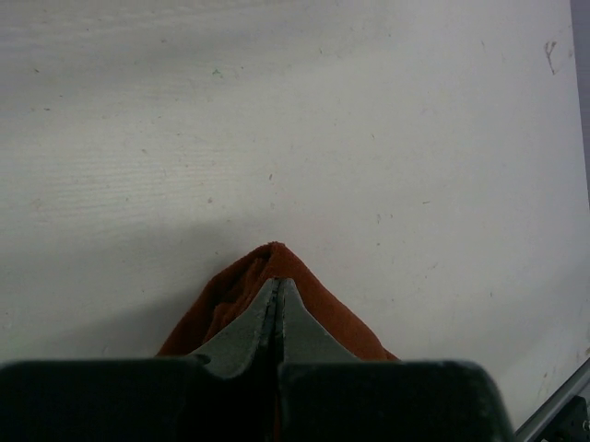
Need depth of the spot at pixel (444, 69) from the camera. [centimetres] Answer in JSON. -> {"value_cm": 34.2}
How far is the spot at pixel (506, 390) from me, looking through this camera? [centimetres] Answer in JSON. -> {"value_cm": 39.1}
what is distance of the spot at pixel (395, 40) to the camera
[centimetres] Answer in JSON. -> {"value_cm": 30.3}
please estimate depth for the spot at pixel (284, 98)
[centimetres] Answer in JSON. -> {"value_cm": 23.8}
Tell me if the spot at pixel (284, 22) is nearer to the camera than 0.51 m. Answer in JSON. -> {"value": true}
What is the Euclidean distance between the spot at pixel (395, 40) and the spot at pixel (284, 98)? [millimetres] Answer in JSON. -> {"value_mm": 133}
